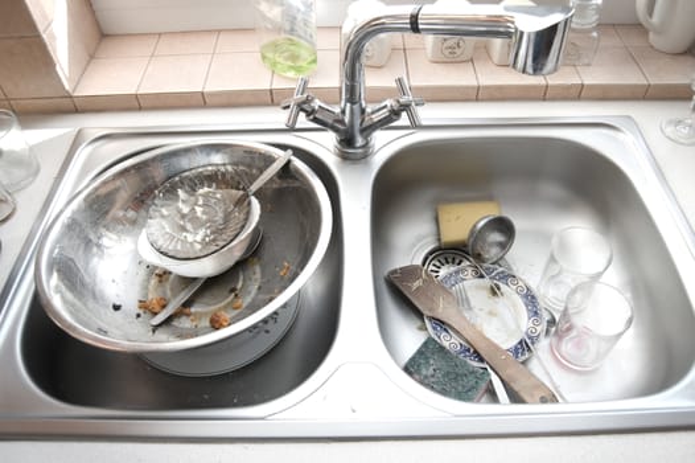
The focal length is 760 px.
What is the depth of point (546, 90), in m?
1.06
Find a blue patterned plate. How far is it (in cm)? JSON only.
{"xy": [493, 312], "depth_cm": 98.0}
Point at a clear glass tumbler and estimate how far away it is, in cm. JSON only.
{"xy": [591, 324], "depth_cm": 92.8}
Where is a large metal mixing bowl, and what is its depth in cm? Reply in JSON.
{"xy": [123, 279], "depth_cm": 91.6}
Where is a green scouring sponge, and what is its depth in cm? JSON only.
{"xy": [447, 372], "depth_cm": 90.0}
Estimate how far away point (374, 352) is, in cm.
81.6
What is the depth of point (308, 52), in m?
1.08
